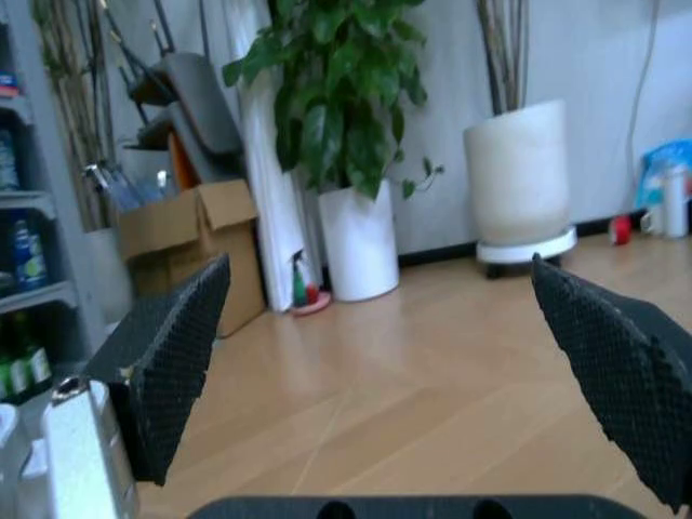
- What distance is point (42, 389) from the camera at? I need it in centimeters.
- The camera is separated from point (42, 389) by 115.1 centimeters.
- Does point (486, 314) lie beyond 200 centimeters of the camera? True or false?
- false
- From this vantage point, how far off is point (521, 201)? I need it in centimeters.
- The distance from the camera to point (521, 201) is 139.9 centimeters.
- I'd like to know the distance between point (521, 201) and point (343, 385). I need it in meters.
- Between point (521, 201) and point (343, 385), the distance is 0.932 meters.
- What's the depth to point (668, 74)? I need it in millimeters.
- Point (668, 74) sits 1571 millimeters from the camera.
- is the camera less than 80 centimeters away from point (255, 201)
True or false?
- false
